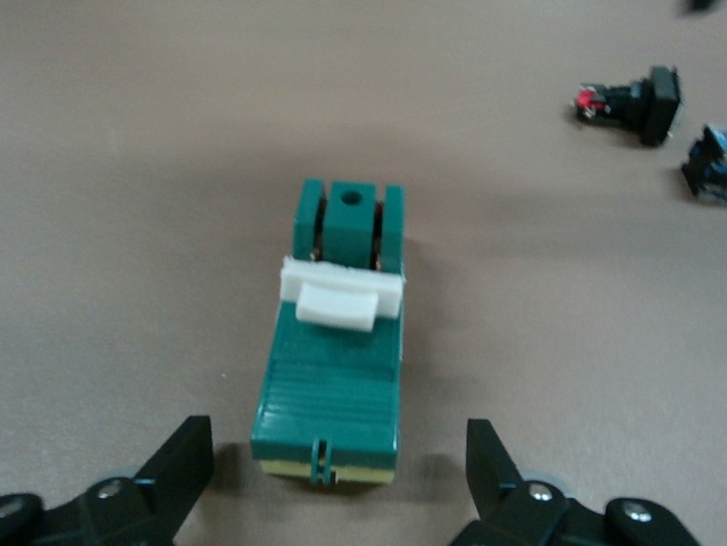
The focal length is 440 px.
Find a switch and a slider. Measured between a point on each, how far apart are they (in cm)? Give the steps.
Switch: pixel (335, 342), depth: about 14.7 cm
Slider: pixel (342, 294), depth: about 13.5 cm
Gap across the image: about 1.7 cm
Depth gap = 14.7 - 13.5 = 1.2 cm
Straight-line distance = sqrt(gap across the image^2 + depth gap^2) = sqrt(1.7^2 + 1.2^2) = 2.1 cm
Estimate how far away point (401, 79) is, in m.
0.346
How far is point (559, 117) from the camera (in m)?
0.318
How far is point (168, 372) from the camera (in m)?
0.172
